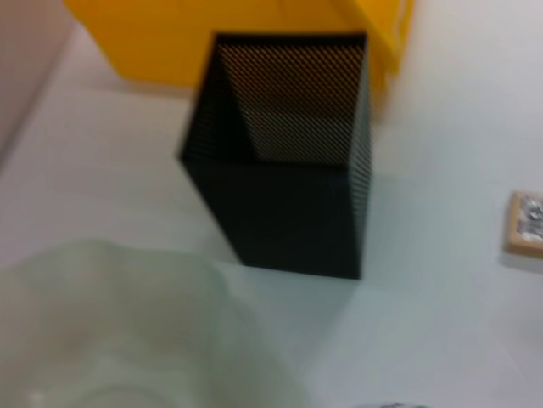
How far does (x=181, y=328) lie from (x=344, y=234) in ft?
0.327

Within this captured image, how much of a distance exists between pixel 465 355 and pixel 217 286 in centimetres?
12.7

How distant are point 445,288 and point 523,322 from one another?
0.129 feet

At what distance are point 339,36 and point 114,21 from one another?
171mm

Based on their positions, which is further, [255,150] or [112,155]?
[112,155]

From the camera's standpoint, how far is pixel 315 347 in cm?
27.4

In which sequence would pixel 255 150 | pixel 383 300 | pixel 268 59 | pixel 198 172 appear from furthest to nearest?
pixel 255 150
pixel 383 300
pixel 268 59
pixel 198 172

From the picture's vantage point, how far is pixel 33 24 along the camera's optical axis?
396 mm

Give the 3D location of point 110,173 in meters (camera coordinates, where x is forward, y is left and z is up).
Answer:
(0.361, 0.108, 0.023)

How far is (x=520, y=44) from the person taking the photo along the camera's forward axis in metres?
0.344

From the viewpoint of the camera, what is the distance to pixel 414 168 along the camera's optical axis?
0.314 meters

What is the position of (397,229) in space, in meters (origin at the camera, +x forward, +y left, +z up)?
(0.297, -0.075, -0.013)

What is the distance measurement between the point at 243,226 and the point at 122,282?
0.073 metres

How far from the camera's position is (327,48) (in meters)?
0.236

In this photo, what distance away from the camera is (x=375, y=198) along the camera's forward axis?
31.0 centimetres

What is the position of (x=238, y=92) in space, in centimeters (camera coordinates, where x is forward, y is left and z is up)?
(27.2, 1.4, 6.0)

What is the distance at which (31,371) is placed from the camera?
0.296 meters

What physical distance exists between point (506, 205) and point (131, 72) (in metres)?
0.270

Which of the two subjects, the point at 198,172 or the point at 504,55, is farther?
the point at 504,55

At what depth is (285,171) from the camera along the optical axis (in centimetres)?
20.5

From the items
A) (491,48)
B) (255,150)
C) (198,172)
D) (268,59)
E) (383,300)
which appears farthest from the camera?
(491,48)

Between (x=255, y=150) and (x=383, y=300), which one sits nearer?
(x=383, y=300)

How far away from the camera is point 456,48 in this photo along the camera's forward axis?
35.4 cm
